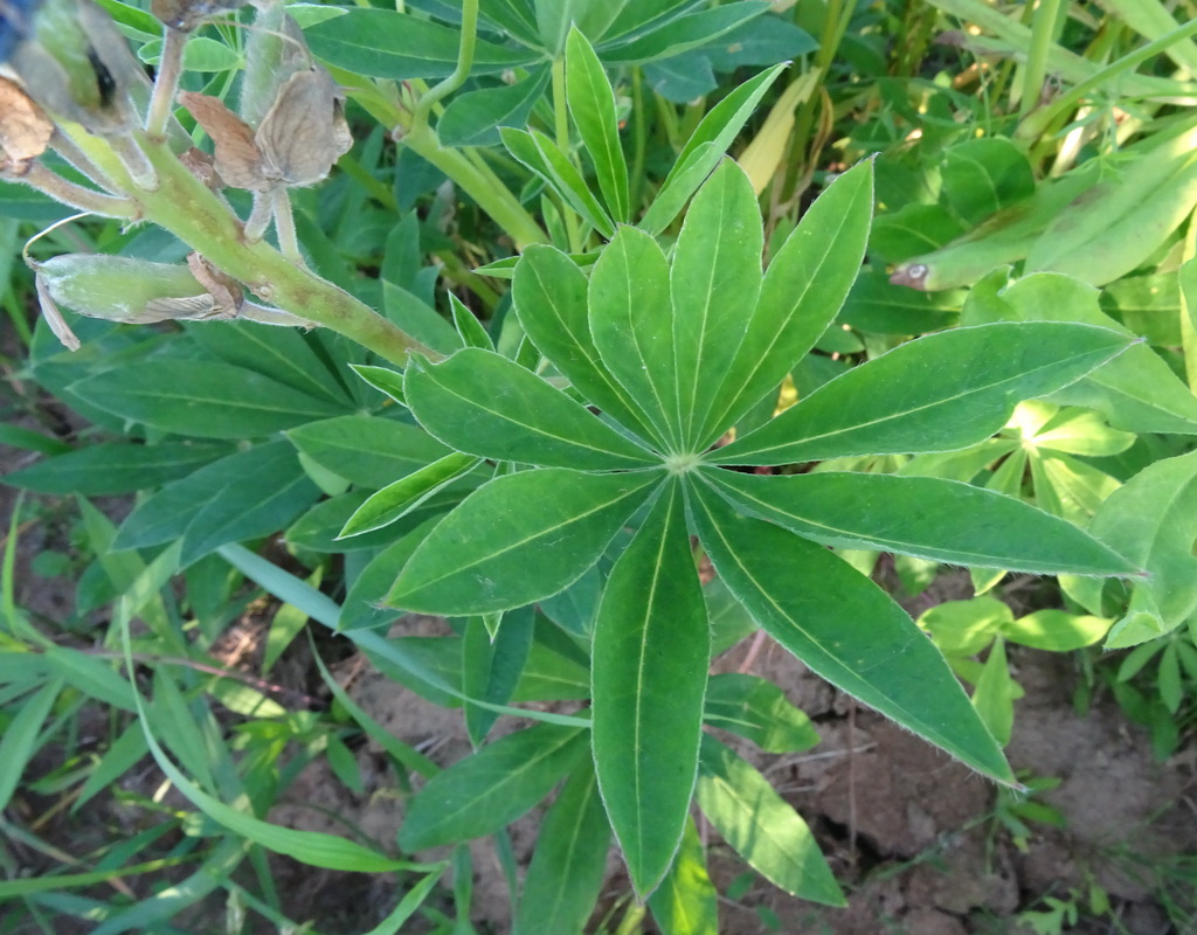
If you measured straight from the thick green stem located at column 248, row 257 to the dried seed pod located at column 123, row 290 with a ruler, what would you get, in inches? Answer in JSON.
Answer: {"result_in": 1}
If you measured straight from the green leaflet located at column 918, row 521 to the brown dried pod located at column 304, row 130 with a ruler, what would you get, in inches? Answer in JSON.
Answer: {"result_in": 6}
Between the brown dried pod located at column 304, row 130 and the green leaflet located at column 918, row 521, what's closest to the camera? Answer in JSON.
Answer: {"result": "brown dried pod"}
